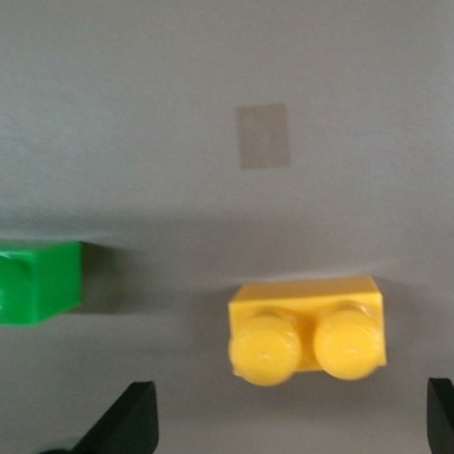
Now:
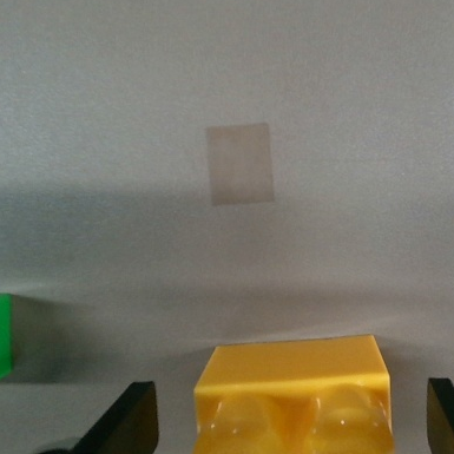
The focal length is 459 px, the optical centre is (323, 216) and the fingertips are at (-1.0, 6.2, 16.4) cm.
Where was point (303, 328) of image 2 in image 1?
[313, 269]
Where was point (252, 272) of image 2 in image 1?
[273, 224]
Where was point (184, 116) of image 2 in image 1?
[218, 98]
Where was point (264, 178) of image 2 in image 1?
[283, 148]
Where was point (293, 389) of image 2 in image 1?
[305, 304]
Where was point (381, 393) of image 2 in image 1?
[374, 307]
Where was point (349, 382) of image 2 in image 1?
[349, 299]
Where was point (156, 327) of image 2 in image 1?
[196, 268]
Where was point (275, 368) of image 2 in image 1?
[291, 293]
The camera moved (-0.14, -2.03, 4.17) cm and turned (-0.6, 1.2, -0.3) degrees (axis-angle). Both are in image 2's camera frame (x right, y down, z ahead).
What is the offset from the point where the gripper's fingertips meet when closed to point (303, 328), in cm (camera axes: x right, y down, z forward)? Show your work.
In image 1: (313, 269)
Lens distortion: small
Without the rotation = (313, 269) rotated by (0.6, -1.2, 0.3) degrees = (303, 264)
Parallax in y = 264 - 328 = -64 px
Pixels from centre = 264 - 216 = 48 px
Depth = (focal length * move down - pixels from centre * move ahead) / parallax = (459 * (-2.03) - 48 * 4.17) / (-64) = (-931.77 - 200.16) / (-64) = -1131.93 / (-64) = 17.7 cm
Right of the camera = (x - centre x) * depth / focal length = (303 - 323) * 17.7 / 459 = -0.8 cm
Down from the camera = (y - centre y) * depth / focal length = (328 - 216) * 17.7 / 459 = 4.3 cm
From the fingertips = (right, down, depth) - fingertips = (-0.8, 4.3, 17.7) - (-1.0, 6.2, 16.4) = (0.2, -1.9, 1.3) cm
Between the fingers? maybe
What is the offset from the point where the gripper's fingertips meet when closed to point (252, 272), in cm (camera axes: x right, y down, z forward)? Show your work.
In image 1: (273, 224)
Lens distortion: small
Without the rotation = (273, 224) rotated by (0.6, -1.2, 0.3) degrees = (263, 219)
Parallax in y = 219 - 272 = -53 px
Pixels from centre = 219 - 216 = 3 px
Depth = (focal length * move down - pixels from centre * move ahead) / parallax = (459 * (-2.03) - 3 * 4.17) / (-53) = (-931.77 - 12.51) / (-53) = -944.28 / (-53) = 17.8 cm
Right of the camera = (x - centre x) * depth / focal length = (252 - 323) * 17.8 / 459 = -2.8 cm
Down from the camera = (y - centre y) * depth / focal length = (272 - 216) * 17.8 / 459 = 2.2 cm
From the fingertips = (right, down, depth) - fingertips = (-2.8, 2.2, 17.8) - (-1.0, 6.2, 16.4) = (-1.8, -4.0, 1.4) cm
Between the fingers? no
